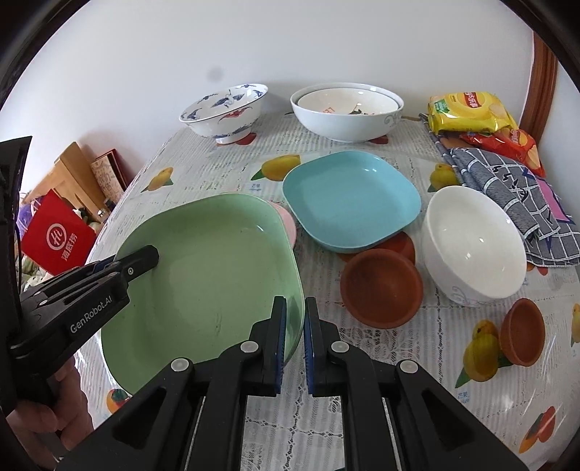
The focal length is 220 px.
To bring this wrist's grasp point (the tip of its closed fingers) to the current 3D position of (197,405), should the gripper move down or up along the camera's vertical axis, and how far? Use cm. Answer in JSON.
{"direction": "down", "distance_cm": 1.8}

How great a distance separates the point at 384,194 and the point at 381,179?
0.023m

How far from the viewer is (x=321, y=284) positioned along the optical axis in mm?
211

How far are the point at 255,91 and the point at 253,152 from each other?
0.170m

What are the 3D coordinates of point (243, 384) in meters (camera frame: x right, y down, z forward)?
(-0.016, 0.044, 0.060)

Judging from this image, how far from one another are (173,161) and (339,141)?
0.333 metres

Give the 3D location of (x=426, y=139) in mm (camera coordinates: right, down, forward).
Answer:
(247, -203, 332)

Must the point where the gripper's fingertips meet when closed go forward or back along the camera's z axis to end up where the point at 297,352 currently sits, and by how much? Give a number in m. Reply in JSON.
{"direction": "forward", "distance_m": 0.050}

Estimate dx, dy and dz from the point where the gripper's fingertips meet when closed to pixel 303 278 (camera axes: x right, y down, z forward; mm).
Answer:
(8, -6, 88)

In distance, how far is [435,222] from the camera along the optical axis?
0.578 ft

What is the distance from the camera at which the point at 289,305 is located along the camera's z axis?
0.405ft

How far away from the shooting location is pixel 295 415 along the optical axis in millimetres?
146

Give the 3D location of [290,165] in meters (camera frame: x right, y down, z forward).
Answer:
(-0.006, -0.118, 0.308)

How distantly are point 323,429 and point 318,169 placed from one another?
287 millimetres

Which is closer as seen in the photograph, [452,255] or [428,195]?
[452,255]

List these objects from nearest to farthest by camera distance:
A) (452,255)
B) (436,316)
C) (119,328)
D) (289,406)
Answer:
(119,328)
(289,406)
(436,316)
(452,255)

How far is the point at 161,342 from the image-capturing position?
0.132 metres

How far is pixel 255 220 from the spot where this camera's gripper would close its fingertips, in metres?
0.074

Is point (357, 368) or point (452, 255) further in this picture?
point (452, 255)

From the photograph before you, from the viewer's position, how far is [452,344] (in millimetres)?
155

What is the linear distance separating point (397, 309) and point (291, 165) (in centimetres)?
23.9

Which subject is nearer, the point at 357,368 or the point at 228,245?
the point at 357,368

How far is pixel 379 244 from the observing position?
222 millimetres

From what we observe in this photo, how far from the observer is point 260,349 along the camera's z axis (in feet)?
0.247

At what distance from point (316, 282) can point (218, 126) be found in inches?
11.93

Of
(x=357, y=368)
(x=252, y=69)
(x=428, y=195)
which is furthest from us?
(x=252, y=69)

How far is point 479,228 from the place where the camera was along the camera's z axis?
182 mm
